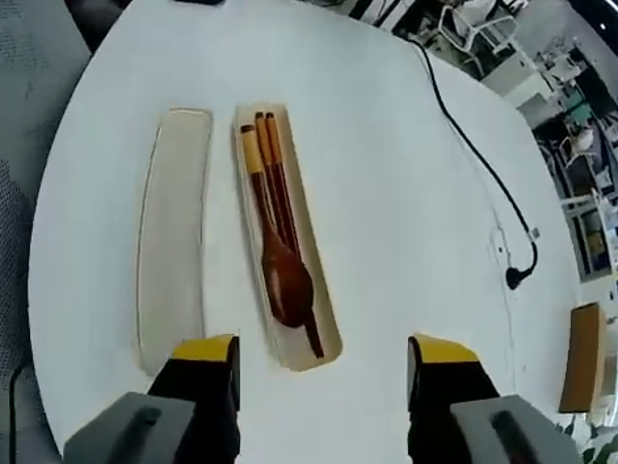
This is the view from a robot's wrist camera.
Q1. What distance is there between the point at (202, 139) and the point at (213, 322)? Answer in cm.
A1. about 16.3 centimetres

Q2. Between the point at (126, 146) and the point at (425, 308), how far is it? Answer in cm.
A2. about 34.3 centimetres

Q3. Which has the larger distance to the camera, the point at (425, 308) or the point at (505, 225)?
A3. the point at (505, 225)

